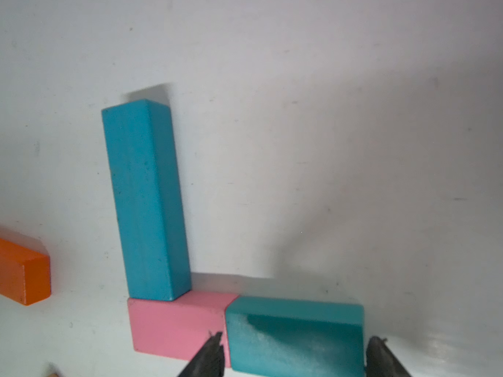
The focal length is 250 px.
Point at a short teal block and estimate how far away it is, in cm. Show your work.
Pixel: (293, 340)
Edge pixels: (228, 338), (363, 348)
Apparent size = sqrt((363 - 228)^2 + (348 - 338)^2) = 135 px
Actual size: about 5.9 cm
Depth = focal length * actual size / apparent size = 250 * 5.9 / 135 = 10.9 cm
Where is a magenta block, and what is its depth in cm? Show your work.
Pixel: (171, 326)
Edge pixels: (176, 358), (183, 294)
Apparent size = sqrt((183 - 176)^2 + (358 - 294)^2) = 64 px
Actual size: about 3.1 cm
Depth = focal length * actual size / apparent size = 250 * 3.1 / 64 = 12.1 cm
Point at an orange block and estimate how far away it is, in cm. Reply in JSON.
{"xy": [12, 270], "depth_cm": 15.2}
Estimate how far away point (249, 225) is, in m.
0.116
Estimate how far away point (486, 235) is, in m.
0.090
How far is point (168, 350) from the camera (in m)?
0.124
